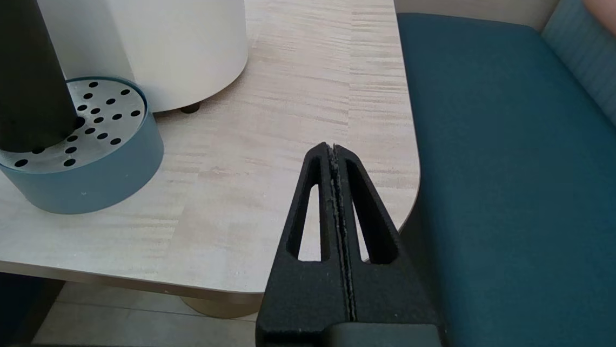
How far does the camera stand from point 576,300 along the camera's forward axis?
540 millimetres

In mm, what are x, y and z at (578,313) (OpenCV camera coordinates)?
(401, 208, 526)

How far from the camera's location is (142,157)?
0.277m

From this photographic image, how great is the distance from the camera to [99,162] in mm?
246

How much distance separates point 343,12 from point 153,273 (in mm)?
446

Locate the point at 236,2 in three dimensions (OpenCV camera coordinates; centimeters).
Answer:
(-7.0, -16.7, 33.7)

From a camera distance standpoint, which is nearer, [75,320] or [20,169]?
[20,169]

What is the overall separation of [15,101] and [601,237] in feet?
2.685

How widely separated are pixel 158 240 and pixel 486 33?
1.140 m

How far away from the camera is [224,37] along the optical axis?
1.096ft

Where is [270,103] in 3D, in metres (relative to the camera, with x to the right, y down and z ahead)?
(-0.041, -0.075, 0.372)

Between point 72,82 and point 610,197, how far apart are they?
0.877 meters

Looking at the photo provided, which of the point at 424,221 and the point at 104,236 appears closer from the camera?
the point at 104,236

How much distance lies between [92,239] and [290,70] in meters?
0.273

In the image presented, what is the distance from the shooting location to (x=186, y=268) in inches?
9.50

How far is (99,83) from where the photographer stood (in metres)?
0.307

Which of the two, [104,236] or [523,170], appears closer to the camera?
[104,236]

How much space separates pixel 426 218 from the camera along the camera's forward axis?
0.671 meters

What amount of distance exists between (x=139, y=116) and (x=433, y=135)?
65.5cm

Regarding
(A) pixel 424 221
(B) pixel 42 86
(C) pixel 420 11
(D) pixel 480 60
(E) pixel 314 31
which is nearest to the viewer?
(B) pixel 42 86

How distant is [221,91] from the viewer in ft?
1.263

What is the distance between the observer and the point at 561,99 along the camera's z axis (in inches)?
33.90

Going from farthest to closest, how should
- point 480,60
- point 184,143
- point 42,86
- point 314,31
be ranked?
point 480,60, point 314,31, point 184,143, point 42,86
